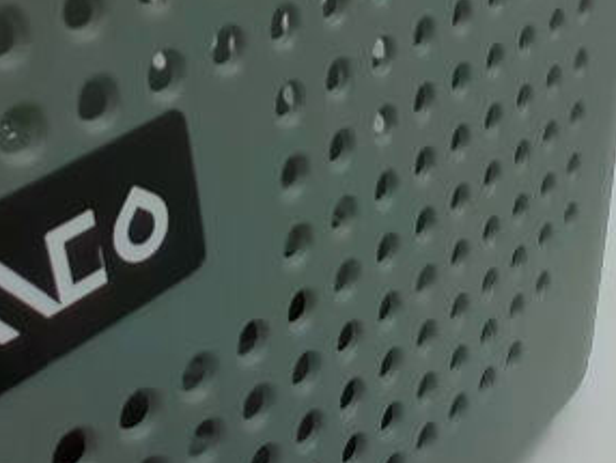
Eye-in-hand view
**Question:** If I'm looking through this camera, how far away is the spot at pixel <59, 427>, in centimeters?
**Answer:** It's roughly 15.0 centimeters from the lens.

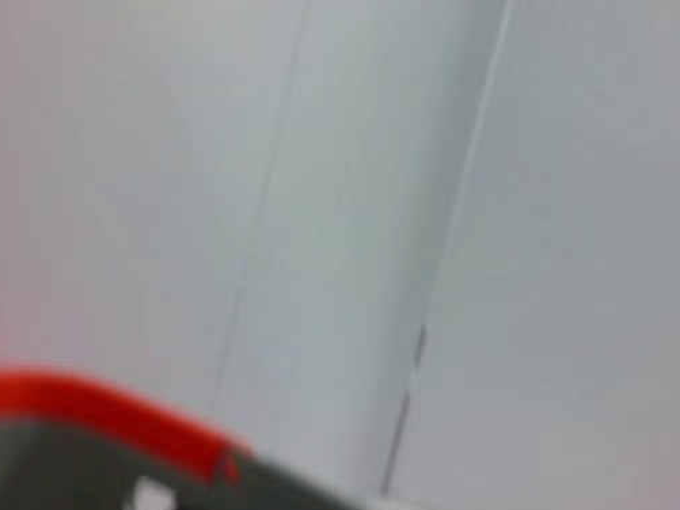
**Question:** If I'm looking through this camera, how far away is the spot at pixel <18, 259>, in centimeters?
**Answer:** It's roughly 46.4 centimeters from the lens.

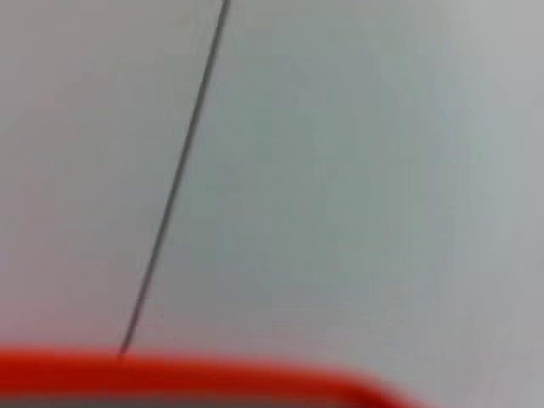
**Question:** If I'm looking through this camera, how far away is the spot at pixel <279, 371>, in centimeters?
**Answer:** It's roughly 40.7 centimeters from the lens.

